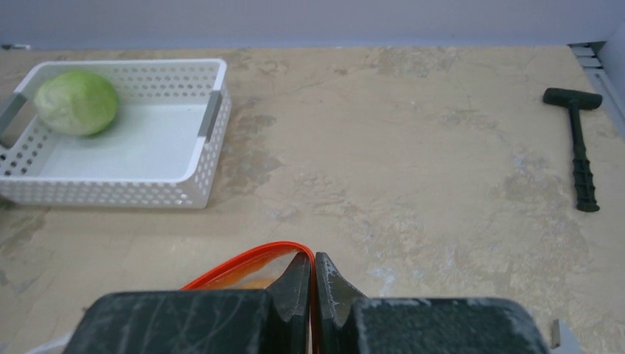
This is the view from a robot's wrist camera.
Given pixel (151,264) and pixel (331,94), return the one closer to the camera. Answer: pixel (151,264)
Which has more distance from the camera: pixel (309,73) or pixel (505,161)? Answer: pixel (309,73)
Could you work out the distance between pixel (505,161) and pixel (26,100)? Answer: 0.679 m
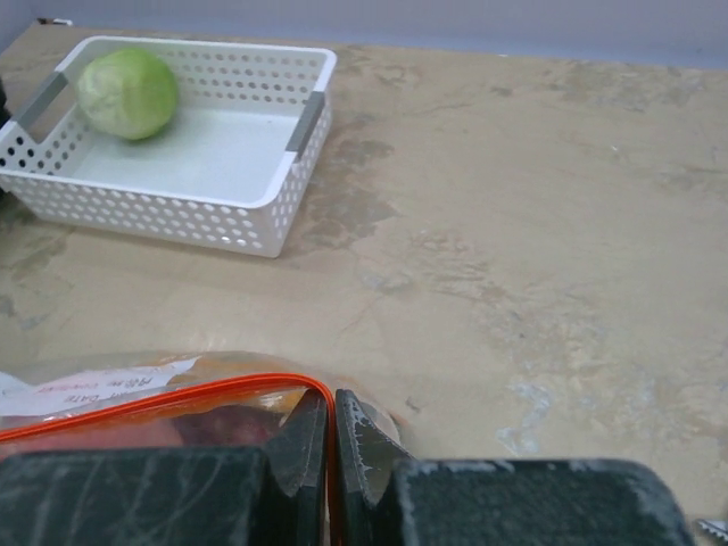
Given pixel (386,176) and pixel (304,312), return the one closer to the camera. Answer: pixel (304,312)
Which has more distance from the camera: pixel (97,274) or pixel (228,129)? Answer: pixel (228,129)
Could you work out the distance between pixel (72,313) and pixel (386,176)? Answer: 0.323 m
